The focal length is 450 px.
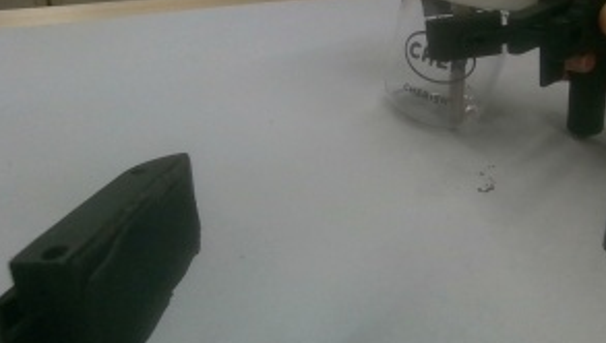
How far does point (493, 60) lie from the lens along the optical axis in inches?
9.87

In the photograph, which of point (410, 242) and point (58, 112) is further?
point (58, 112)

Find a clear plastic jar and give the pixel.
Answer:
(439, 69)

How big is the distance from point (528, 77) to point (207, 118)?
0.922ft

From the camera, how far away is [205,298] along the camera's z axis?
0.173 meters

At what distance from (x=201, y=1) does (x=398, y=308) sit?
435 mm

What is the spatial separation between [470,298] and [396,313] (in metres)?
0.034

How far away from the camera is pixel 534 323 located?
0.173m

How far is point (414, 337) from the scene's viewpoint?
165mm

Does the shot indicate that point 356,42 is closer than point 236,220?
No

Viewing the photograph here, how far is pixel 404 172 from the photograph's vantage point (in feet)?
0.810

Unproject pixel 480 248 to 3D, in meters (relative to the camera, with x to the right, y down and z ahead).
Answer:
(0.083, 0.036, 0.204)

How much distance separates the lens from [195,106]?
0.283m

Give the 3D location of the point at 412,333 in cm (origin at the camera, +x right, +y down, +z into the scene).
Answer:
(4.1, 6.0, 16.6)

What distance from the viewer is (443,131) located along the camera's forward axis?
0.943ft

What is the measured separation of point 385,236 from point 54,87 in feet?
0.717

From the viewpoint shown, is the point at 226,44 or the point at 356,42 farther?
the point at 356,42

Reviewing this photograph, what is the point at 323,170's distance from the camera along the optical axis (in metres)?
0.242
